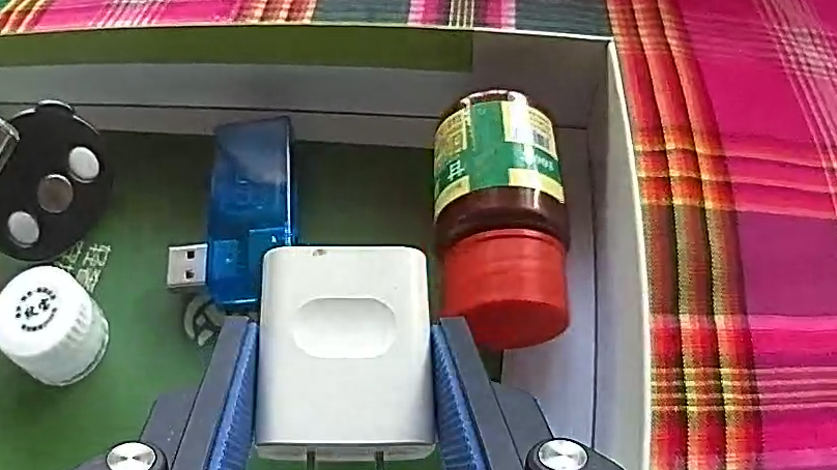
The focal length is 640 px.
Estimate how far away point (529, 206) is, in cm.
13.4
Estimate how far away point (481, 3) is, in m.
0.229
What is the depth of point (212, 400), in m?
0.093
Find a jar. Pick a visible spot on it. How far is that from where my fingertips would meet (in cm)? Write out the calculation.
Where the fingertips would meet: pixel (343, 352), depth: about 12.9 cm
Jar: pixel (498, 195), depth: about 13.5 cm
Forward = object depth - fingertip depth = 13.5 - 12.9 = 0.6 cm
Right of the fingertips: about 3.4 cm
Down from the fingertips: about -3.3 cm
Distance = sqrt(forward^2 + right^2 + down^2) = sqrt(0.6^2 + 3.4^2 + (-3.3)^2) = 4.8 cm
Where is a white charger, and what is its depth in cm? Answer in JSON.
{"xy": [344, 341], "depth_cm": 11.4}
